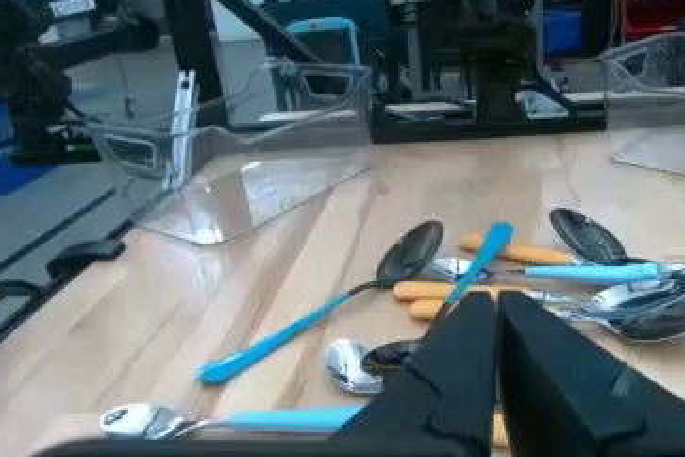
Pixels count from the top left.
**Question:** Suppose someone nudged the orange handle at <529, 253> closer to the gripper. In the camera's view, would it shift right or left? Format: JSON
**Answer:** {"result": "left"}

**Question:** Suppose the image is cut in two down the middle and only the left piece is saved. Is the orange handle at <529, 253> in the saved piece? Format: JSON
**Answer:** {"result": "no"}

